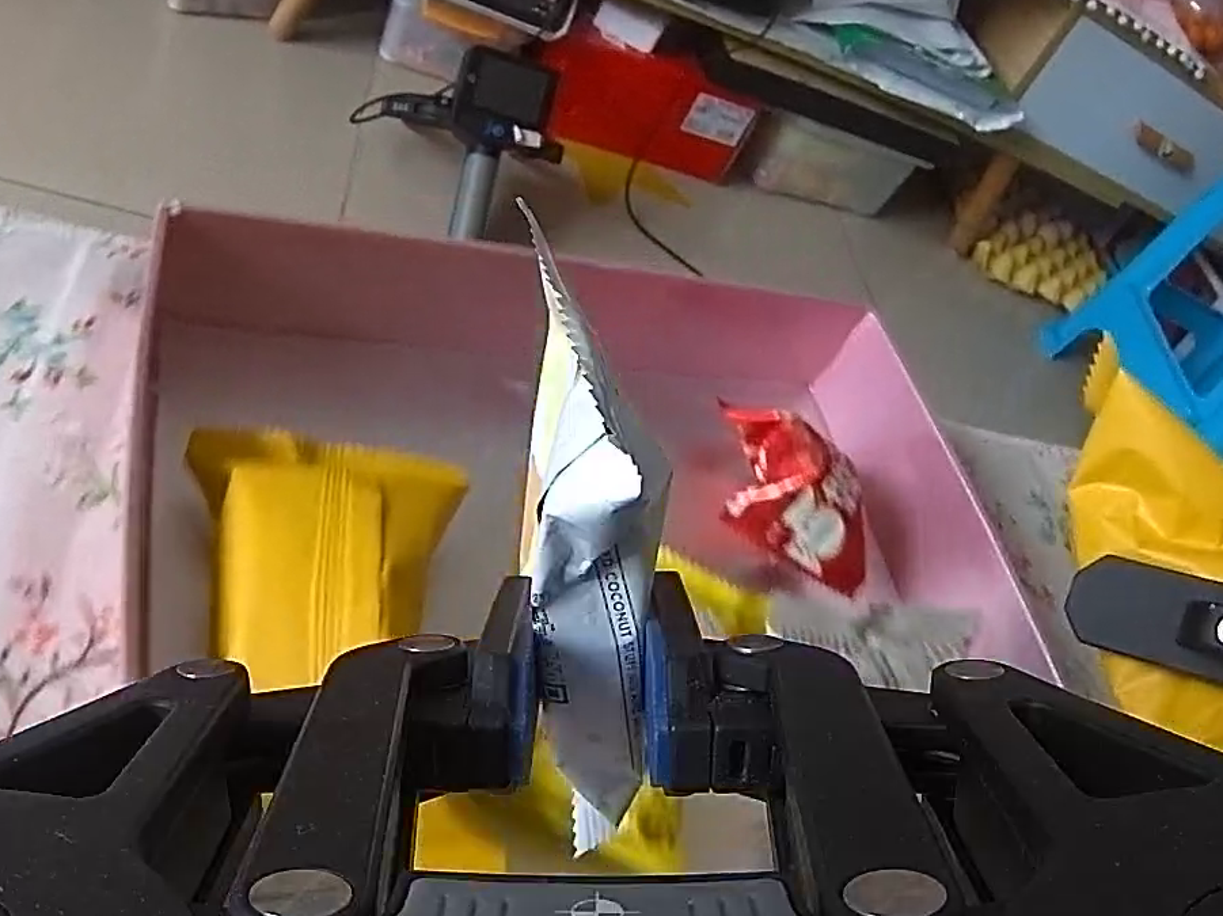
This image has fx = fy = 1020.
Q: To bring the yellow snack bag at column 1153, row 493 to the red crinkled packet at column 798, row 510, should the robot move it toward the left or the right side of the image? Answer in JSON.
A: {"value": "left"}
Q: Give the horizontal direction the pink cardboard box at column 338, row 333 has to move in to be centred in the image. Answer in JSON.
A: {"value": "right"}
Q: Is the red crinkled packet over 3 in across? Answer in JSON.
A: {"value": false}
